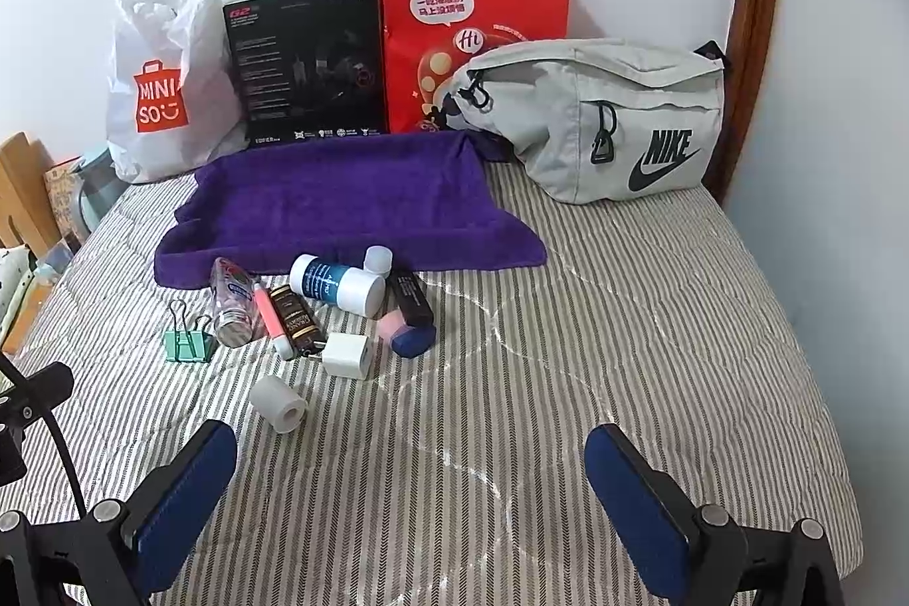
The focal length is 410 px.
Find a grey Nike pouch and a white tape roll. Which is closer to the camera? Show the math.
Grey Nike pouch: at (601, 119), depth ≈ 35.2 cm
White tape roll: at (272, 399), depth ≈ 25.5 cm
Depths: 25.5 < 35.2
Closer: white tape roll
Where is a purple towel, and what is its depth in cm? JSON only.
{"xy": [412, 195], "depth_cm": 44.1}
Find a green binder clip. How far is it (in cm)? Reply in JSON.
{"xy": [183, 345], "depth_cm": 31.1}
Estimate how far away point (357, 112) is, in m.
0.515
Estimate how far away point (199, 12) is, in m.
0.375
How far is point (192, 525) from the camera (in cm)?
7.5
